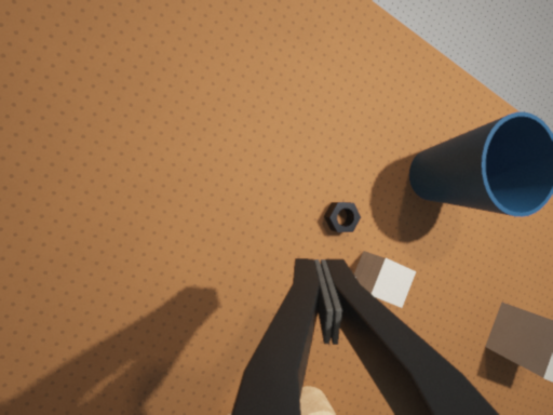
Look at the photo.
What distance is the cup at (506,164) from the camera at?
That's 8.7 inches.
What distance separates the spot at (241,185) from the cube at (383,278)?
It comes to 5.5 inches.
For this image, is the nut at (349,221) less than 20 inches away from the camera? True or false?
true
